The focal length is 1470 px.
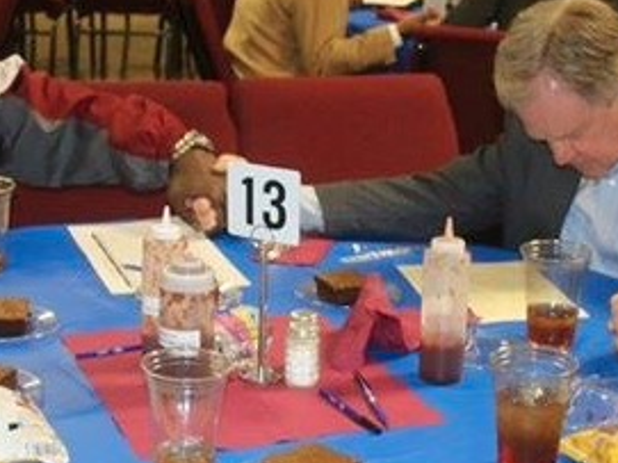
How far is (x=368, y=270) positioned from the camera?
276cm

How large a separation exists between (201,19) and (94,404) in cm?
376

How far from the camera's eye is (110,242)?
284cm

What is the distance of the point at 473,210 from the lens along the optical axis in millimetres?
3065

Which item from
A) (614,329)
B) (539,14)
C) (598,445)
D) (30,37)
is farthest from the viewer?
(30,37)

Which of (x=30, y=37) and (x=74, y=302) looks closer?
(x=74, y=302)

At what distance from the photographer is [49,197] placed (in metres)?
3.34

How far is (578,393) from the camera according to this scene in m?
2.16

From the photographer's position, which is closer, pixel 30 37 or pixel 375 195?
pixel 375 195

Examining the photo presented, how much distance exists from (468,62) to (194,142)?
214 cm

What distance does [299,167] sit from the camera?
3.48m

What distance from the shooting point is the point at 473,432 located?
6.69ft

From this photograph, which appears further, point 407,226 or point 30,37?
point 30,37

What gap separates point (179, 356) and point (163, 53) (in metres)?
7.81

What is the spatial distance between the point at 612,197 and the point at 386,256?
1.55ft

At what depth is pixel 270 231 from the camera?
7.35 feet

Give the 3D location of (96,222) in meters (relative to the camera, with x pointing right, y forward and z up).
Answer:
(-0.47, 3.23, 0.02)

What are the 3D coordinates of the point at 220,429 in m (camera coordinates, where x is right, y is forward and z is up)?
(-0.12, 2.01, -0.27)

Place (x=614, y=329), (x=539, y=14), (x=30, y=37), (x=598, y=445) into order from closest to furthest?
(x=598, y=445)
(x=614, y=329)
(x=539, y=14)
(x=30, y=37)

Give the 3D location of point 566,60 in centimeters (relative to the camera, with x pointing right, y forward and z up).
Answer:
(48, 272, 31)

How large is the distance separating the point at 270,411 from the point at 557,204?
1.10 meters

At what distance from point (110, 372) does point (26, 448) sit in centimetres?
35

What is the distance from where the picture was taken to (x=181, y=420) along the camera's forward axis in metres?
1.86
